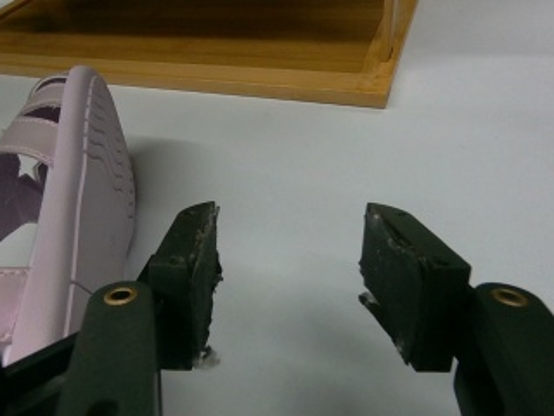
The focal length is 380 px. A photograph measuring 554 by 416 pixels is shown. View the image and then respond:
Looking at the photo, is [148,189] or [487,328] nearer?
[487,328]

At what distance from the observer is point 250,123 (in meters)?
0.228

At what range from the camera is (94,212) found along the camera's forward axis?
12.9 cm

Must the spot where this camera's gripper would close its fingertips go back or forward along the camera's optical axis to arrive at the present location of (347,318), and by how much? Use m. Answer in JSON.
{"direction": "forward", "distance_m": 0.030}

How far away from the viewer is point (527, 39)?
246 mm

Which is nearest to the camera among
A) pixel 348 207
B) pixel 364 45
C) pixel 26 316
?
pixel 26 316

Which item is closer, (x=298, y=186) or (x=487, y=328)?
(x=487, y=328)

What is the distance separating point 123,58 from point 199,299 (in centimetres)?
28.7

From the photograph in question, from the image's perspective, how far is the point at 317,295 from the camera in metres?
0.150

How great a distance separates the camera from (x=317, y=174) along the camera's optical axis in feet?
0.634

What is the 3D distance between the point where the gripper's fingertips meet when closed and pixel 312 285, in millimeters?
49

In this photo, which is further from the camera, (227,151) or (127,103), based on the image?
(127,103)

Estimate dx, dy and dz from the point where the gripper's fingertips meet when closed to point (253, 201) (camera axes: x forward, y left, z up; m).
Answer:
(0.074, 0.015, 0.009)

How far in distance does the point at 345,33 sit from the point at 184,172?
0.161 m

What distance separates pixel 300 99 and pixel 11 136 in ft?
0.515

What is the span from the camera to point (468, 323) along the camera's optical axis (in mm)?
70

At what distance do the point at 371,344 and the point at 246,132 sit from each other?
137mm

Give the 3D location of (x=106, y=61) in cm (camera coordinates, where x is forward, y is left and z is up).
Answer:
(29.4, 13.7, 11.7)

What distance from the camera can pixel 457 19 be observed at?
0.896ft

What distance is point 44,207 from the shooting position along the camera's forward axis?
0.116m

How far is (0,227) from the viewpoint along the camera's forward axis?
0.494 ft

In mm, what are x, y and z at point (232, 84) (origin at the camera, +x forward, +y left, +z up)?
(246, 29, 81)

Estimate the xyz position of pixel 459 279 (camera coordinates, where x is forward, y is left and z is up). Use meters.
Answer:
(0.071, -0.033, -0.013)

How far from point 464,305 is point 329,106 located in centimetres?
17.5

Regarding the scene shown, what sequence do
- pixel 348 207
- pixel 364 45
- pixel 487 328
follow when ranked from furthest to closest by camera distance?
pixel 364 45
pixel 348 207
pixel 487 328

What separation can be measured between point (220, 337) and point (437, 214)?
106mm

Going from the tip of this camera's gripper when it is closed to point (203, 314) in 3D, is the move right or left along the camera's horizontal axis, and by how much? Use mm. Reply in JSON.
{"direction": "left", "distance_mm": 19}
